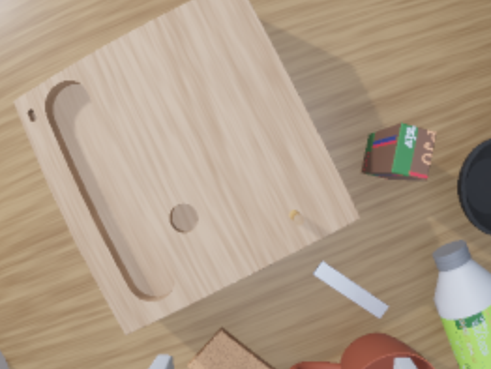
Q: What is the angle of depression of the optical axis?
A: 88 degrees
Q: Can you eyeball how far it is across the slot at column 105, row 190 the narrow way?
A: 3.6 cm
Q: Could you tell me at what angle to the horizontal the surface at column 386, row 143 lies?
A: 90 degrees
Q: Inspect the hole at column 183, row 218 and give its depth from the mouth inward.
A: 1.1 cm
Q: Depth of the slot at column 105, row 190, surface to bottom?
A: 1.5 cm
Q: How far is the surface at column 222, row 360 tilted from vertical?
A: 90 degrees
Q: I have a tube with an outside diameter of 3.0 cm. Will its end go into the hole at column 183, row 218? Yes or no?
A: no
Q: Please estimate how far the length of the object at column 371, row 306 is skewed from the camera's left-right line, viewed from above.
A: 35 degrees
